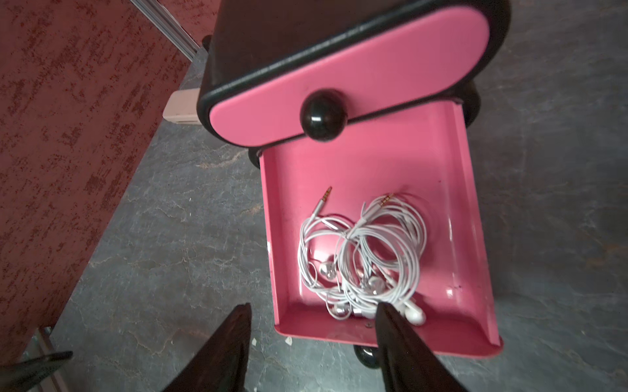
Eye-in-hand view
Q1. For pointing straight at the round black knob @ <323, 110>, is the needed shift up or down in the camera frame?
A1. up

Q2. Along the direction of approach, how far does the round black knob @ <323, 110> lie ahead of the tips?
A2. 7.4 centimeters

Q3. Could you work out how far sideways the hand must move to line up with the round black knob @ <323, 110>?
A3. 0.7 centimeters to the right

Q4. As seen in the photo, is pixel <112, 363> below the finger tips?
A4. yes

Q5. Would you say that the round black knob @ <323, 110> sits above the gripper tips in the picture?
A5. yes

